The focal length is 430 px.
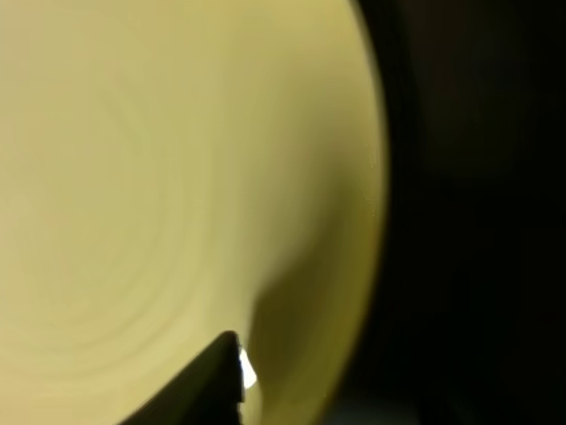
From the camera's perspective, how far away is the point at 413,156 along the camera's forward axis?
3.85 inches

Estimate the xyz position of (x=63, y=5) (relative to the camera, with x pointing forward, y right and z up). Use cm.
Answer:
(11.8, -5.8, 5.5)

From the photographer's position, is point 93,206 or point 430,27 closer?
point 430,27

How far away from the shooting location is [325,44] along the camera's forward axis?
0.100 metres

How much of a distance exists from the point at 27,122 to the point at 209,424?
0.099m

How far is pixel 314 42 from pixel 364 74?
1.4 cm

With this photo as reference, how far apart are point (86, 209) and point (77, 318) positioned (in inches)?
1.18

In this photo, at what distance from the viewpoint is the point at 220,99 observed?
0.107 m

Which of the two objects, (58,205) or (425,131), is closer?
(425,131)

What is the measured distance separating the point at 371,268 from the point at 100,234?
0.072m

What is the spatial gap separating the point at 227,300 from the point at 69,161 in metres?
0.058

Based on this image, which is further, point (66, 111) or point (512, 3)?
point (66, 111)

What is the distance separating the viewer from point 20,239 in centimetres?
12.7

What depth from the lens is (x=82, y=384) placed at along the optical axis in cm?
12.1

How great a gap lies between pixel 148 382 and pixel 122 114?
0.070 m

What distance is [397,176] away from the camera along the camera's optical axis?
9.9 cm

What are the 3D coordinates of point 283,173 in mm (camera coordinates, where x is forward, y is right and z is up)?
(103, 0, 9)

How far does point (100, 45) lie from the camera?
11.6 centimetres

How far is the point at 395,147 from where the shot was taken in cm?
9.9

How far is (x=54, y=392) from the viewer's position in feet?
0.406

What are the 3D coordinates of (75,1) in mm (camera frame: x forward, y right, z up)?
(117, -54, 55)
